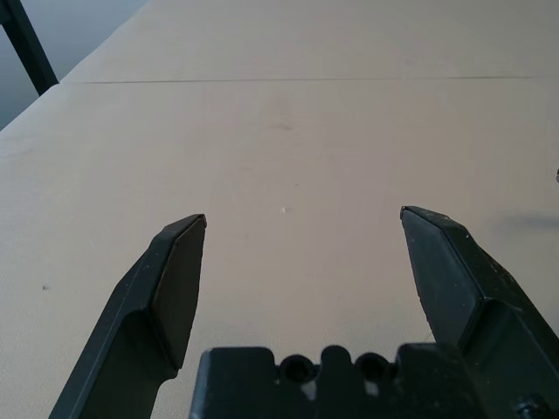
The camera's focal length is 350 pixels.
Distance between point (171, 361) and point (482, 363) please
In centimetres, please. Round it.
~8 centimetres.
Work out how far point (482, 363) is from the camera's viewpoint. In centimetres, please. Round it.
~8 centimetres.
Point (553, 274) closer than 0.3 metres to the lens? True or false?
True.
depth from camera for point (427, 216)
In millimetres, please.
~109 millimetres.
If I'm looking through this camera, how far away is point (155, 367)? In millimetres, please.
~87 millimetres.
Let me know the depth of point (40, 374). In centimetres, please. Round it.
~15 centimetres.
